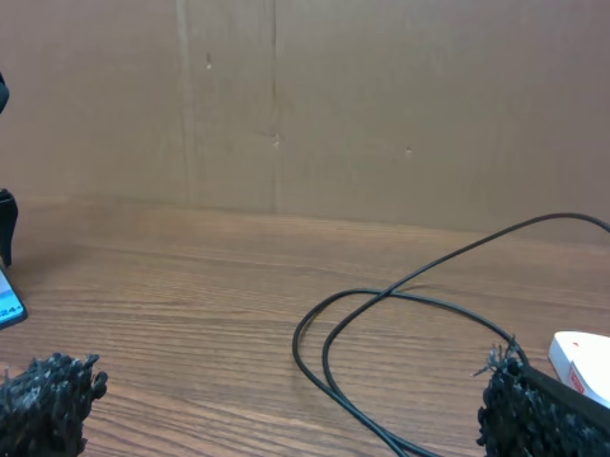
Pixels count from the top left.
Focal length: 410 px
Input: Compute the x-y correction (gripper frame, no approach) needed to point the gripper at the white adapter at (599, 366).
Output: 215 mm right, 138 mm down.
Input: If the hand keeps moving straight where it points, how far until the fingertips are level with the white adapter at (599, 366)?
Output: ~151 mm.
